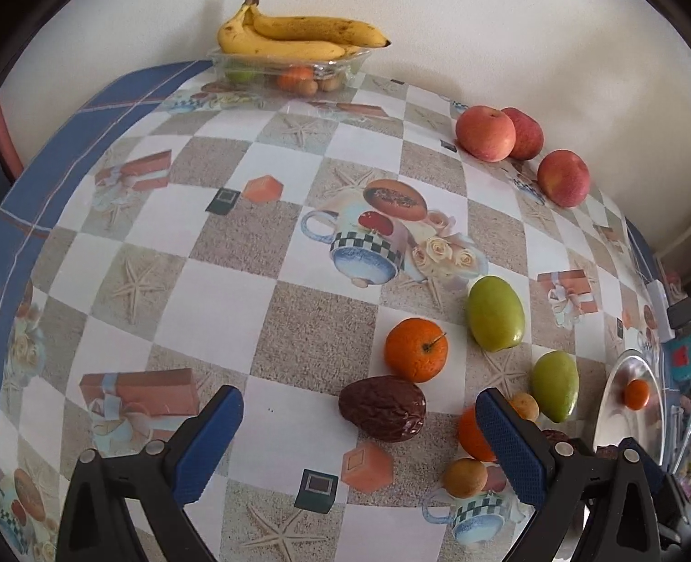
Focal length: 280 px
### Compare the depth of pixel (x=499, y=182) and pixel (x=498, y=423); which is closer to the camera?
Pixel (x=498, y=423)

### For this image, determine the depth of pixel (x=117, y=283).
151 mm

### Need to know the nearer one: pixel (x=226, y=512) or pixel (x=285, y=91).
Pixel (x=226, y=512)

